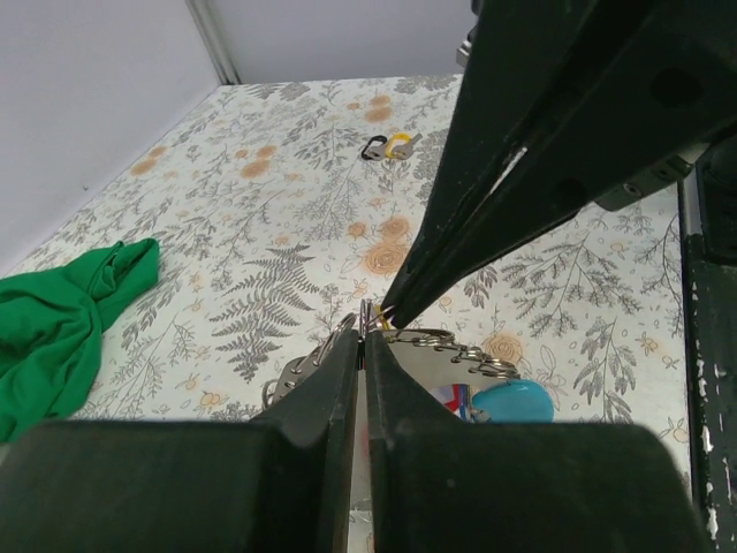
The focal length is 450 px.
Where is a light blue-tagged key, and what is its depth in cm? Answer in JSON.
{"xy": [518, 400], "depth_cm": 17.6}
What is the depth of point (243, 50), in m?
0.807
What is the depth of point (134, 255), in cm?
46.4
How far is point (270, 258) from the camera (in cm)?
44.8
